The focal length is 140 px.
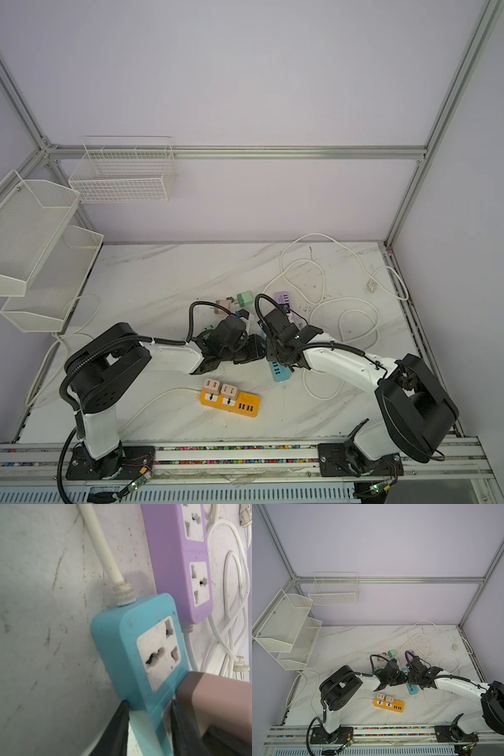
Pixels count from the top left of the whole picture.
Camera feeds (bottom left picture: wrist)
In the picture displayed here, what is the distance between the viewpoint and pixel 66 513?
0.273 feet

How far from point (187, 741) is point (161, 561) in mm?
114

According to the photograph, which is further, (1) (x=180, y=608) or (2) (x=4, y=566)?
(1) (x=180, y=608)

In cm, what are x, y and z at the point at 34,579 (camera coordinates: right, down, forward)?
(-4.3, -2.2, 7.7)

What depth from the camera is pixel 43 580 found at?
0.258 ft

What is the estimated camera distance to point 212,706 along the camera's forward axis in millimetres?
75

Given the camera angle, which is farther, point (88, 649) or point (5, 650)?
point (88, 649)

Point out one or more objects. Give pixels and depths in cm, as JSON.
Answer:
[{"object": "plug", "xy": [225, 700], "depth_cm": 7.2}]

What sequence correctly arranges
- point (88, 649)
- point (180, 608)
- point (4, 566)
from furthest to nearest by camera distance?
point (180, 608) → point (88, 649) → point (4, 566)

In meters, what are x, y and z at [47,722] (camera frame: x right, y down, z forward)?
(-0.039, 0.044, 0.082)

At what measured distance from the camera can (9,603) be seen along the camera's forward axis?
72mm

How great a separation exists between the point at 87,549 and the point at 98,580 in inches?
0.68

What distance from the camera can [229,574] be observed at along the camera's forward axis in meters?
0.250

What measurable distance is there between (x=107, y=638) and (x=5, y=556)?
0.176 ft

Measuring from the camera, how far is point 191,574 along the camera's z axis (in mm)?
106

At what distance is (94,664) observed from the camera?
95 millimetres

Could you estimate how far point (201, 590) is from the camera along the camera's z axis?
0.118 metres

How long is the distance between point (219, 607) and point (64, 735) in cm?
25.4
